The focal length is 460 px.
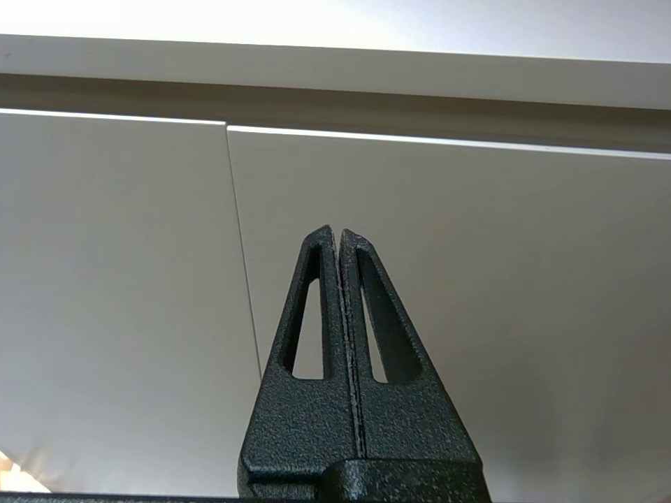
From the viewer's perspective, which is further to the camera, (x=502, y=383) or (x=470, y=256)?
(x=502, y=383)

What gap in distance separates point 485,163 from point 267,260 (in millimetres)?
170

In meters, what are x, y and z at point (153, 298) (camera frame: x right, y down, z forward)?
(-0.165, 0.043, 0.398)

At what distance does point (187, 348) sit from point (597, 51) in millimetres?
403

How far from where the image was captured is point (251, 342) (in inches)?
16.90

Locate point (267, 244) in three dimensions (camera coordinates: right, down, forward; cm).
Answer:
(-5.2, -0.5, 33.9)

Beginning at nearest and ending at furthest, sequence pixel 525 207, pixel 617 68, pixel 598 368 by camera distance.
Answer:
pixel 617 68 < pixel 525 207 < pixel 598 368

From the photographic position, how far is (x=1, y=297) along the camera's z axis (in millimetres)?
418

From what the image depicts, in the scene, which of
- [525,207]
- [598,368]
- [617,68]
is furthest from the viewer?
[598,368]

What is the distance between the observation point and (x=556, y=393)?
0.441 metres

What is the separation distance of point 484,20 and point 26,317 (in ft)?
1.577

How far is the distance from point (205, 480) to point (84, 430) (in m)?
0.206

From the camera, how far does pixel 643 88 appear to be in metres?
0.254

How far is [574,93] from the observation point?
259mm

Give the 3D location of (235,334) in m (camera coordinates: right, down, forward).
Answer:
(-0.096, 0.079, 0.423)

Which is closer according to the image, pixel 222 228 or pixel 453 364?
pixel 222 228

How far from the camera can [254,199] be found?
1.019 ft

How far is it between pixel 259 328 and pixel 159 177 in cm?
16.9

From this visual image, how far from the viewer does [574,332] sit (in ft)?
1.240

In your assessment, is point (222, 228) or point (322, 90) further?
point (222, 228)

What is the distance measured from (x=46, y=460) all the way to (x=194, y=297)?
582 mm

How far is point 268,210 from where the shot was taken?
316 mm

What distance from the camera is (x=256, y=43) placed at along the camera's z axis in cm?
25.1
